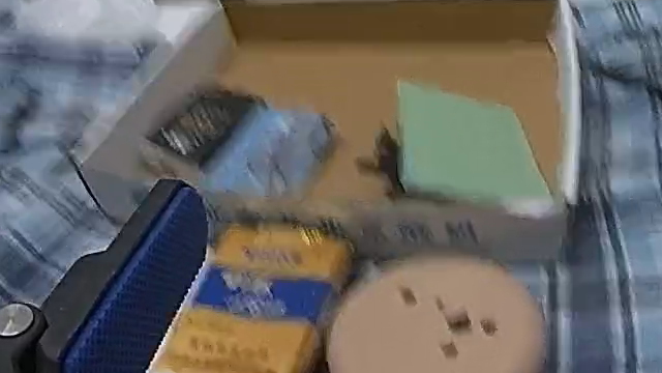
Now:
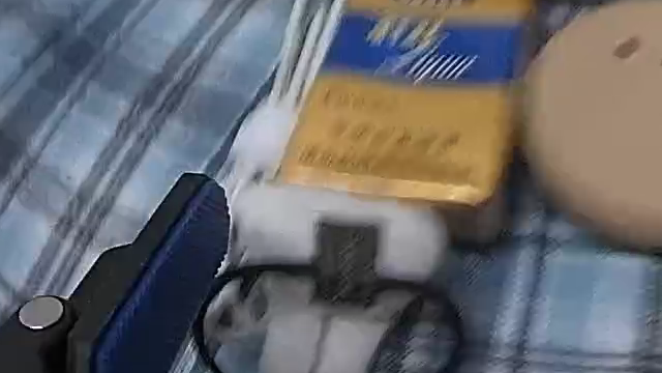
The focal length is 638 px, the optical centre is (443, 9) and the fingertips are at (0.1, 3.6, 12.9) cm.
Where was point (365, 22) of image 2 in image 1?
[224, 274]
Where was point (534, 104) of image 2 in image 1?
[332, 334]
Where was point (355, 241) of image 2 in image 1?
out of view
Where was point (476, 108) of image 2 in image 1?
[288, 335]
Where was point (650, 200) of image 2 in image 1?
out of view
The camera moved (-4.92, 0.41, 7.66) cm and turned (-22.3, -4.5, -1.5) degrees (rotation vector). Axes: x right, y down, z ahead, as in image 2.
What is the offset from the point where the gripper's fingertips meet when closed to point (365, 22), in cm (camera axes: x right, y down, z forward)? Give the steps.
Match in image 1: (224, 274)
Lens distortion: too large to triangulate
Estimated depth ≈ 18.3 cm
Right of the camera = (x - centre x) × depth / focal length = (365 - 443) × 18.3 / 638 = -2.2 cm
Down from the camera = (y - centre y) × depth / focal length = (22 - 9) × 18.3 / 638 = 0.4 cm
From the fingertips = (right, down, depth) - fingertips = (-2.2, 0.4, 18.3) - (0.1, 3.6, 12.9) = (-2.3, -3.2, 5.4) cm
Between the fingers? no
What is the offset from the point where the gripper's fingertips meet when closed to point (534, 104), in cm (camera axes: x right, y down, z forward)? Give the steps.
Match in image 1: (332, 334)
Lens distortion: too large to triangulate
Estimated depth ≈ 16.9 cm
Right of the camera = (x - centre x) × depth / focal length = (534 - 443) × 16.9 / 638 = 2.4 cm
Down from the camera = (y - centre y) × depth / focal length = (104 - 9) × 16.9 / 638 = 2.5 cm
From the fingertips = (right, down, depth) - fingertips = (2.4, 2.5, 16.9) - (0.1, 3.6, 12.9) = (2.3, -1.1, 4.0) cm
Between the fingers? no
